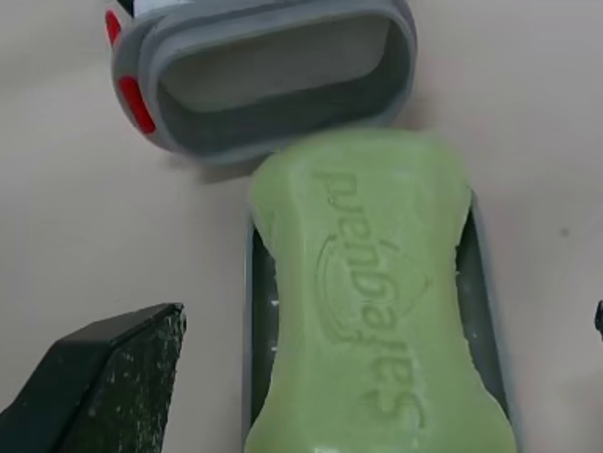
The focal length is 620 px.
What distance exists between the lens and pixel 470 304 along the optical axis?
129 mm

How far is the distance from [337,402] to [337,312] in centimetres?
1.7

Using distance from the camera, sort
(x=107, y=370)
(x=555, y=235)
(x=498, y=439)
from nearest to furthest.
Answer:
1. (x=107, y=370)
2. (x=498, y=439)
3. (x=555, y=235)

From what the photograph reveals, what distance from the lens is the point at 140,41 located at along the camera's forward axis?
141 mm

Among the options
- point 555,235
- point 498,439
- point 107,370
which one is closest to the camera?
point 107,370

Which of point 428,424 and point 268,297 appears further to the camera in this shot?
point 268,297

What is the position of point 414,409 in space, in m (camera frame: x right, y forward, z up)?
(0.018, 0.095, -0.029)

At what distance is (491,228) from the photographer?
14.4 centimetres

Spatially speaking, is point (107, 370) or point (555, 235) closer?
point (107, 370)

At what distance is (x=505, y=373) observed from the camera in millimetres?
117

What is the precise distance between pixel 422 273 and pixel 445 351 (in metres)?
0.02

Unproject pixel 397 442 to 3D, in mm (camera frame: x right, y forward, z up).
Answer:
(15, 92, -34)

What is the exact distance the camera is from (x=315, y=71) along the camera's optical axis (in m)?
0.16

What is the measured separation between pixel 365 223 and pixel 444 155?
2.7 cm

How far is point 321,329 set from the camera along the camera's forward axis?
0.11 m

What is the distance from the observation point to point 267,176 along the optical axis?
13.8cm

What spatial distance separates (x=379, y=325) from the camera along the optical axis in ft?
0.34

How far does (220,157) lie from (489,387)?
87mm

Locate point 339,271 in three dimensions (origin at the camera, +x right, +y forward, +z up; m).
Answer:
(0.007, 0.113, -0.009)

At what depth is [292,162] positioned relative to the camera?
0.440ft

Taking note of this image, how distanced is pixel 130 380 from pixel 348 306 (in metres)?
0.04

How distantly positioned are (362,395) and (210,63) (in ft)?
0.29
